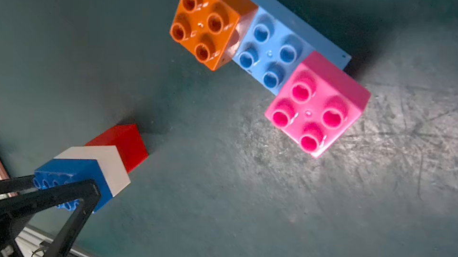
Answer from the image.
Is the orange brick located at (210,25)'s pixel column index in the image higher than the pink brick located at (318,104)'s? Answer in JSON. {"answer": "no"}
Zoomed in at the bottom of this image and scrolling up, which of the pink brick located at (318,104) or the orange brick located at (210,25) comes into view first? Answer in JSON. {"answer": "the pink brick"}
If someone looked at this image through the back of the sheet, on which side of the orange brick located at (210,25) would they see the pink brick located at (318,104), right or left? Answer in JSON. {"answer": "left"}
